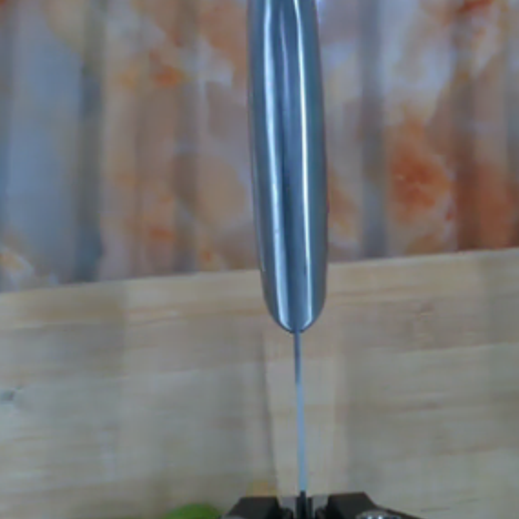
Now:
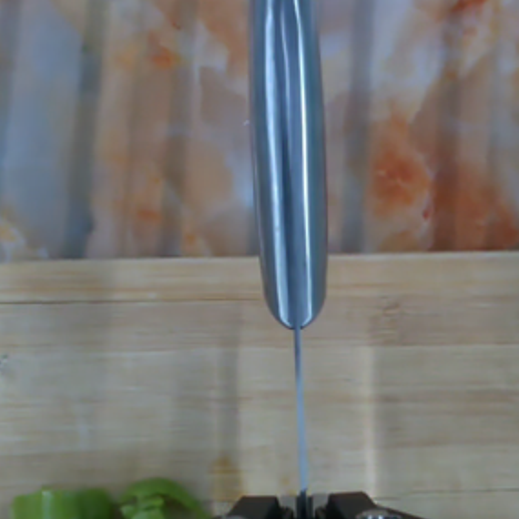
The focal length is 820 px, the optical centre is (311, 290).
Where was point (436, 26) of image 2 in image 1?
[444, 29]
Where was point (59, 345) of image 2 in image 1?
[76, 372]
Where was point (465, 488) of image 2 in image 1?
[517, 496]
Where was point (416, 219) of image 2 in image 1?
[439, 221]
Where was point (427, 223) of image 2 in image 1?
[450, 224]
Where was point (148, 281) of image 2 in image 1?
[167, 299]
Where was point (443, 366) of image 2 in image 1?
[483, 368]
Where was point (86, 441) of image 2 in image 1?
[111, 473]
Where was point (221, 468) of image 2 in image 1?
[258, 490]
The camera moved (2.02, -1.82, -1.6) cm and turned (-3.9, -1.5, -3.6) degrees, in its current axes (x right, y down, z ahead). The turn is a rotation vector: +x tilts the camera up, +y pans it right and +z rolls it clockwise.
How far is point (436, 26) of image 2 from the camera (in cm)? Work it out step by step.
Same point in image 1: (444, 29)
Lens distortion: small
Corrected for the turn = (444, 29) rotated by (3.9, 1.5, 3.6) degrees = (488, -25)
Shift in x = 488 - 436 = 52 px
Pixels from centre = 488 - 311 = 177 px
Depth = (focal length * move right - pixels from centre * move ahead) / shift = (820 * 2.02 - 177 * (-1.6)) / 52 = (1656.4 - (-283.2)) / 52 = 1939.6 / 52 = 37.3 cm
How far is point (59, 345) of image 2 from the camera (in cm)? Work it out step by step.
Same point in image 1: (76, 372)
Lens distortion: small
Corrected for the turn = (76, 372) rotated by (3.9, 1.5, 3.6) degrees = (97, 302)
Shift in y = 302 - 345 = -43 px
Pixels from centre = 302 - 290 = 12 px
Depth = (focal length * move down - pixels from centre * move ahead) / shift = (820 * (-1.82) - 12 * (-1.6)) / (-43) = (-1492.4 - (-19.2)) / (-43) = -1473.2 / (-43) = 34.3 cm
